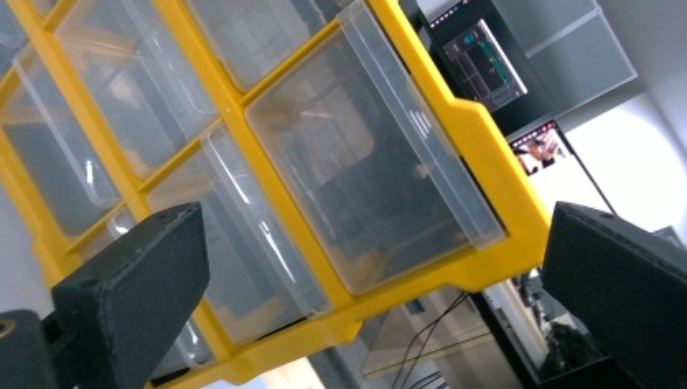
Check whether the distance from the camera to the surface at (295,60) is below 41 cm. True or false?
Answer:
true
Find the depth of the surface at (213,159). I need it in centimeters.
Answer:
The depth is 19.2 cm.
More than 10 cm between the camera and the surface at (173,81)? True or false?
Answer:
true
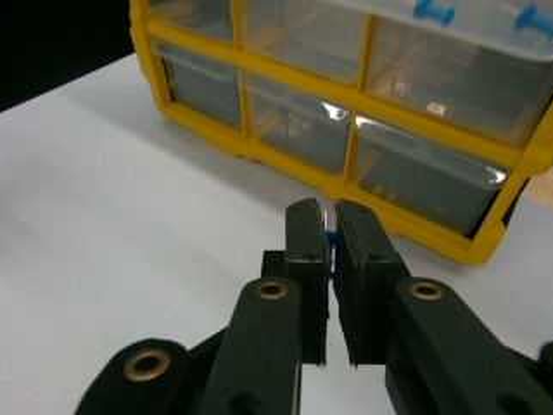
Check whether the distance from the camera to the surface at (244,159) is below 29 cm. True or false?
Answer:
false
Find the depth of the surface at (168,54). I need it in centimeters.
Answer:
The depth is 38.8 cm.
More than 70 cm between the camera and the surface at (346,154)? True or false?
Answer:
false
